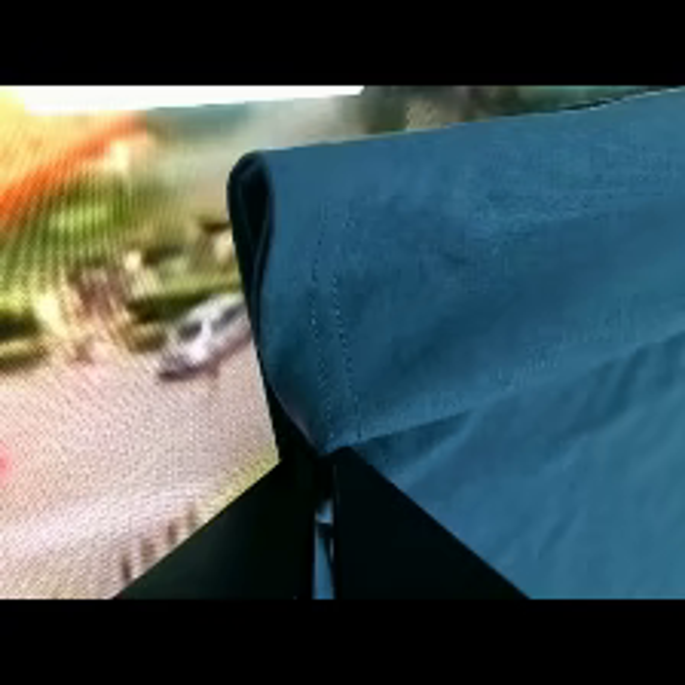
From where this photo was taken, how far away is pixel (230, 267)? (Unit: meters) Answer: Pixel (230, 267) sits 0.223 meters from the camera.
